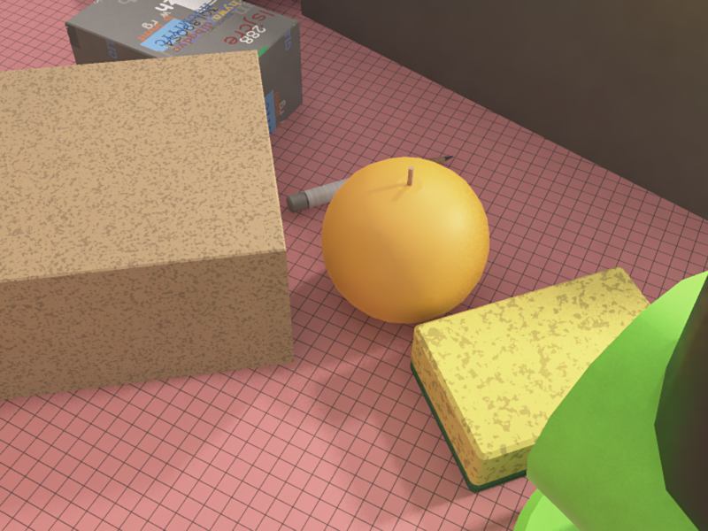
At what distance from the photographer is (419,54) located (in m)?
0.544

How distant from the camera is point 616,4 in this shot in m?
0.429

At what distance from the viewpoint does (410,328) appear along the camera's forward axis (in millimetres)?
418

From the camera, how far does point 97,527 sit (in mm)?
349

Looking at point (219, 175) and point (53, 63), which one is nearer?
point (219, 175)

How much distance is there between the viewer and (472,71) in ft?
1.713

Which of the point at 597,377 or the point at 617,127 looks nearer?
the point at 597,377

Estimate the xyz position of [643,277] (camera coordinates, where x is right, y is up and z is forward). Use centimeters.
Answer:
(15.5, -0.6, 44.2)

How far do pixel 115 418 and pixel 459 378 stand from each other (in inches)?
6.28

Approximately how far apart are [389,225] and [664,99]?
0.182 m

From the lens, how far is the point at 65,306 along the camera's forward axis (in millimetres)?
345

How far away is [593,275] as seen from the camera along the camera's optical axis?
399mm

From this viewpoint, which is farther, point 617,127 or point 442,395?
point 617,127

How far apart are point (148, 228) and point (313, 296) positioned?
0.365 ft

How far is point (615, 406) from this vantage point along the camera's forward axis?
221mm

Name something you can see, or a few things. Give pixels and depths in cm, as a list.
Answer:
- sponge (515, 367): 36.4 cm

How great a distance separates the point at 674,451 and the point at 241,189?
8.66 inches

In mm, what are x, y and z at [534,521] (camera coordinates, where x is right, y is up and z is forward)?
(69, -98, 316)
